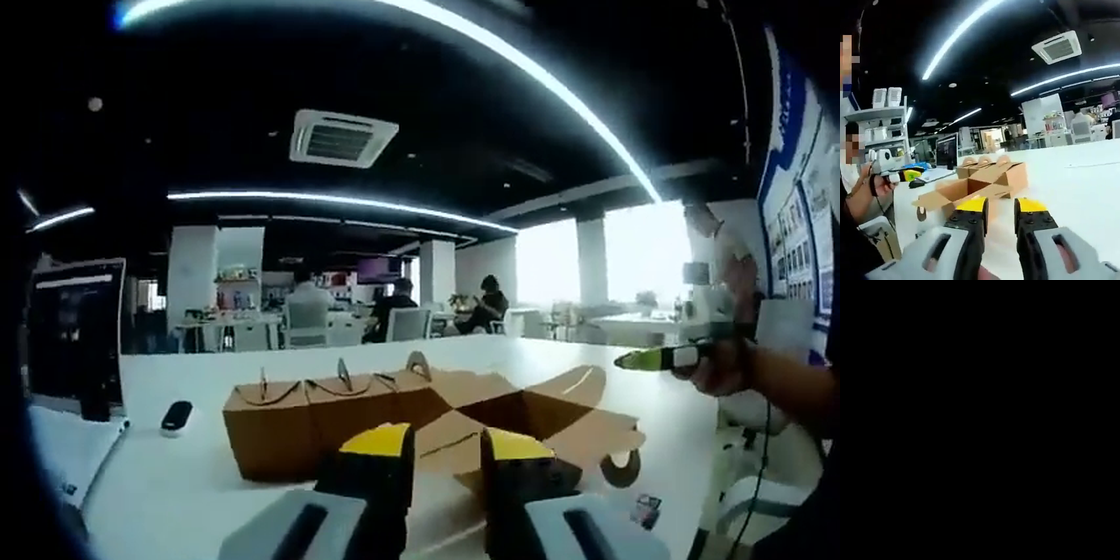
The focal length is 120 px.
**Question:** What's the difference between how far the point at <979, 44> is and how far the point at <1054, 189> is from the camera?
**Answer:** The point at <979, 44> is farther by 1.49 m.

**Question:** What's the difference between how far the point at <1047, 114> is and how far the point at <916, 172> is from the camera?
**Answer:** The point at <1047, 114> is farther by 3.35 m.

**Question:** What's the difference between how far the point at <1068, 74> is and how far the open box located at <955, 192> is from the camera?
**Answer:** The point at <1068, 74> is farther by 2.29 m.

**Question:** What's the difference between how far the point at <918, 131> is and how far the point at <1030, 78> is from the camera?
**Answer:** The point at <918, 131> is farther by 2.36 m.

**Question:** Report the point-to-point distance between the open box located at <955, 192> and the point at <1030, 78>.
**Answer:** ~3.77 m

